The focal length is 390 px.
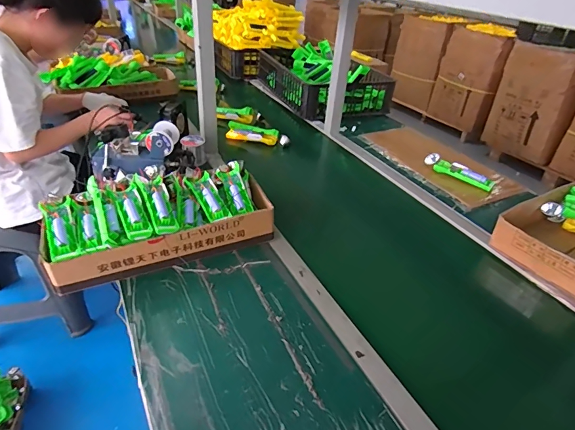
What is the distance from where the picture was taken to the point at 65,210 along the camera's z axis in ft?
2.40

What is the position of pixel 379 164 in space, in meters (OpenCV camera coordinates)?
(0.283, -0.155, 1.194)

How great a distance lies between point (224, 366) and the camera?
582 mm

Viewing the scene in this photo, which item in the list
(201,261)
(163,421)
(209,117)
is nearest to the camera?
(163,421)

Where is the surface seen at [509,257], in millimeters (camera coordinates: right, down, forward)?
(480, 92, 837)

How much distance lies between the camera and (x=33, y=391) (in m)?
1.32

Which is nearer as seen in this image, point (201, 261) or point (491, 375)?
point (201, 261)

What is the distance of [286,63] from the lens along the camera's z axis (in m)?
1.88

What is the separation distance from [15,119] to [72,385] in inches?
35.68

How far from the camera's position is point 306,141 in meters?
1.55

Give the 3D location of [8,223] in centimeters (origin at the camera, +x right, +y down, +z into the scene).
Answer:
(-84.5, 2.7, 117.3)

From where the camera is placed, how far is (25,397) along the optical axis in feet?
4.17

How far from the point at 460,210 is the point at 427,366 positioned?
66.5 cm

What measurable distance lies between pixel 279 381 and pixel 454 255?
105.1cm

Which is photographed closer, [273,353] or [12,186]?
[273,353]

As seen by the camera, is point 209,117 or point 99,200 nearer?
point 99,200

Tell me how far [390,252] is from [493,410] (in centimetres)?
65.4

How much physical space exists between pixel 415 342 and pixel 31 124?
1.41m

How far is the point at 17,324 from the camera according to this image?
55.46 inches

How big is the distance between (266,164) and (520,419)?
1.04 metres

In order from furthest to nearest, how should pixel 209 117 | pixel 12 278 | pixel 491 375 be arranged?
pixel 12 278, pixel 491 375, pixel 209 117

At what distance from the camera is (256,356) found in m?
0.60

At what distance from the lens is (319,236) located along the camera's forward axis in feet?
5.86
